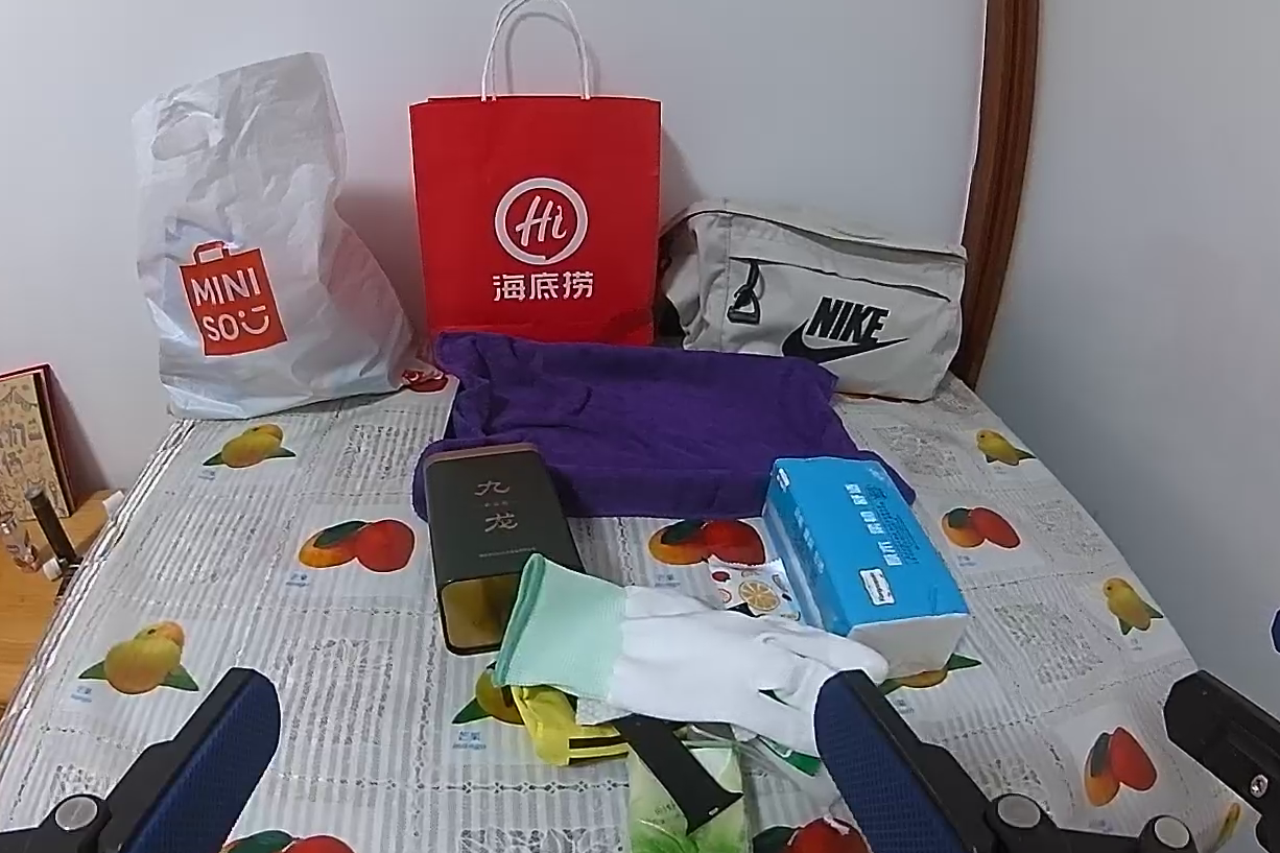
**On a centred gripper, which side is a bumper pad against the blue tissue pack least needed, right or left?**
left

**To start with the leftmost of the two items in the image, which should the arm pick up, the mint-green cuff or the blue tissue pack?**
the mint-green cuff

